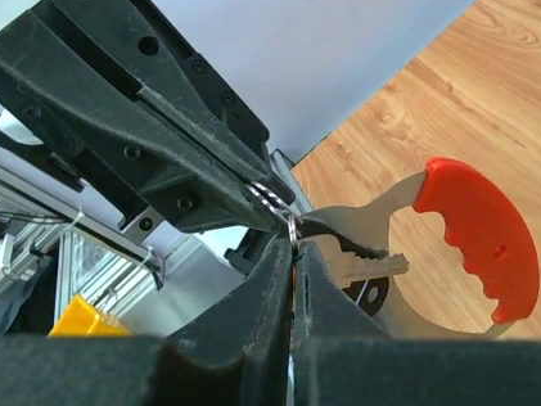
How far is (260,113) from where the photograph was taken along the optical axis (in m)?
0.821

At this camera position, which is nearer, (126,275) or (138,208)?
(138,208)

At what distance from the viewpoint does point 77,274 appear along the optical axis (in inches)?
43.96

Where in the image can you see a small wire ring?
(274,195)

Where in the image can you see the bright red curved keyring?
(482,237)

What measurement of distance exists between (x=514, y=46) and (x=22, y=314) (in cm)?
138.9

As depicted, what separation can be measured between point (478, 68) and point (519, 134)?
14.1 cm

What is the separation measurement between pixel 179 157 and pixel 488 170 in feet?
1.614

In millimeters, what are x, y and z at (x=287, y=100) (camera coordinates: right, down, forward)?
(29, -168, 820)

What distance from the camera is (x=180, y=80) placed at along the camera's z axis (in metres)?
0.177

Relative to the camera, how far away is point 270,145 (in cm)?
85.8

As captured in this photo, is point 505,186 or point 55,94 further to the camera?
point 505,186

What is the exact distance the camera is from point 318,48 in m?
0.781

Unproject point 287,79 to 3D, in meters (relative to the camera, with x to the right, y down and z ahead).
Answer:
(0.028, -0.199, 0.798)

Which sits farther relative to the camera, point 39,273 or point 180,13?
point 39,273

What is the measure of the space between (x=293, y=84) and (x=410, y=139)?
0.230m

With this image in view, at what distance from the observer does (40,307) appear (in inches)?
56.10

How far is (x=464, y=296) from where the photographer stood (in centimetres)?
50.5

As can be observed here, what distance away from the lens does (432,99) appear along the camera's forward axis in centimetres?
68.7
